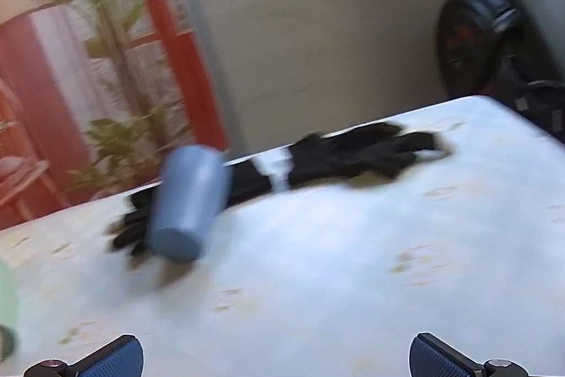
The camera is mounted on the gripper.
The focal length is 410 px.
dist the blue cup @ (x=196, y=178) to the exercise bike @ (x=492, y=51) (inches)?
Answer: The distance is about 36.2 inches.
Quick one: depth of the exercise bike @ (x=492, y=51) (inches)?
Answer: It's about 34.7 inches away.
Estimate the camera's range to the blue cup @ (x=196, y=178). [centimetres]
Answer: Approximately 38.0 centimetres.
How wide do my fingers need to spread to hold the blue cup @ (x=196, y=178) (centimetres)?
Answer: I'd put it at 6.4 centimetres.
